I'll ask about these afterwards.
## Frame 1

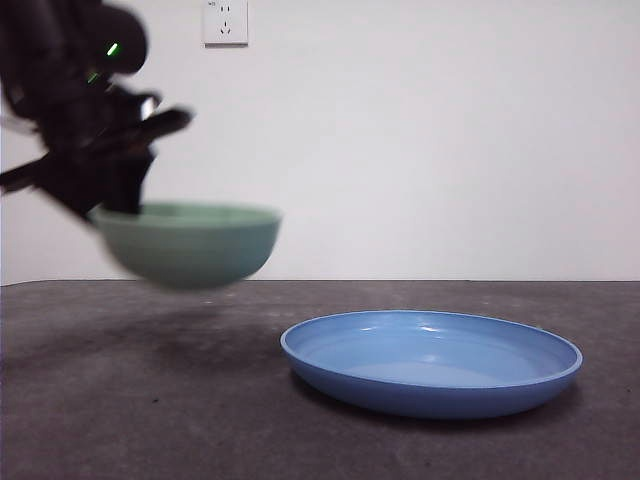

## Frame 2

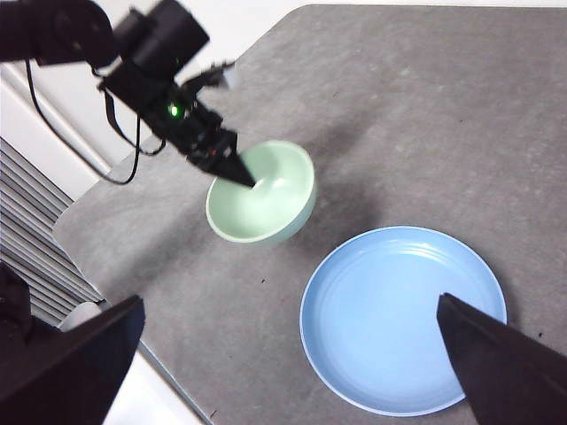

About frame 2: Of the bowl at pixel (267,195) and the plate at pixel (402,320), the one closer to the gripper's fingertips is the plate.
